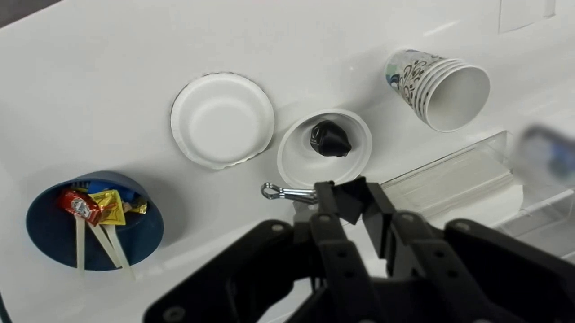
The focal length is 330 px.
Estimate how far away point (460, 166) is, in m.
0.62
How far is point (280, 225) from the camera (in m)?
0.12
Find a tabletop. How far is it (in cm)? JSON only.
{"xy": [112, 90], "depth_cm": 44.1}
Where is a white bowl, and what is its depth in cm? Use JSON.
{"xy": [297, 165], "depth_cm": 55.4}
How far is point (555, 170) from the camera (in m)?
0.63
